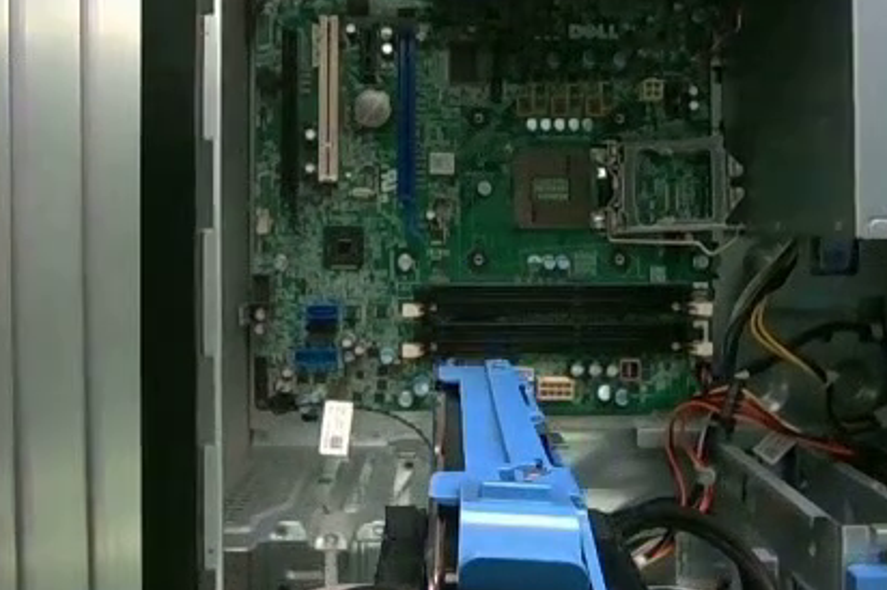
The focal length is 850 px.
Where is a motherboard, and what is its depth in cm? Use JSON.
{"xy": [489, 171], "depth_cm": 45.3}
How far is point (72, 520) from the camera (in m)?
0.467
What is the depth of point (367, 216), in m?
0.452
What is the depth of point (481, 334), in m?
0.447
